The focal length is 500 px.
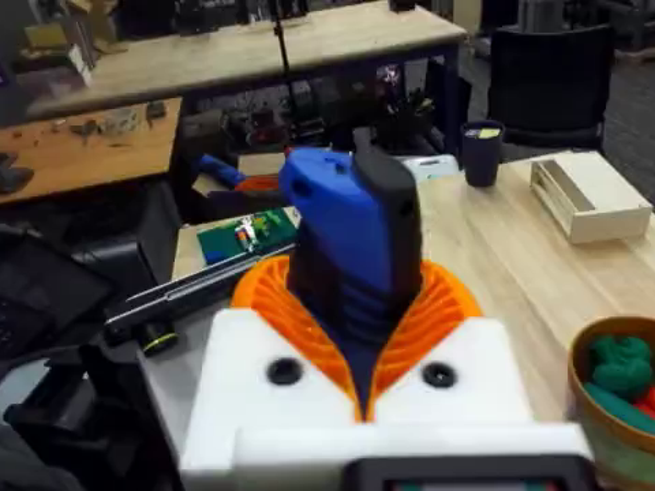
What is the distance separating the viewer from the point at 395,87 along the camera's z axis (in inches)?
125.52

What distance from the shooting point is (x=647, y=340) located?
482mm

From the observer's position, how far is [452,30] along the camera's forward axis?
8.066 ft

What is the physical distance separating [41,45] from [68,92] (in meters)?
0.344

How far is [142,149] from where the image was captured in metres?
1.574

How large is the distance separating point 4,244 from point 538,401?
91.9cm

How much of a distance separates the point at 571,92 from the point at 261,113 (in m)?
1.926

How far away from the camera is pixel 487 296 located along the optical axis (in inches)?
26.58

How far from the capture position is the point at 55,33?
2.414 meters

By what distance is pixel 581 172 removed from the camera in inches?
31.53

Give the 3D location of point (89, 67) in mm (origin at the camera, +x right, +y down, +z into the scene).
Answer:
(-1208, -907, 2576)

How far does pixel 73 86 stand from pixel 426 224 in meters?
2.151

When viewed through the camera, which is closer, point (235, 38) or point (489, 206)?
point (489, 206)

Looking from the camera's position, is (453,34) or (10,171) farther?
(453,34)

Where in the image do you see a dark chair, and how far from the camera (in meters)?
[549, 82], 1.945 meters

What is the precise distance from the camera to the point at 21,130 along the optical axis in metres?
1.864

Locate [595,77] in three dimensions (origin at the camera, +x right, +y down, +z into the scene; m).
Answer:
(1.022, -0.643, 1.846)

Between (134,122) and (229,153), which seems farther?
(229,153)
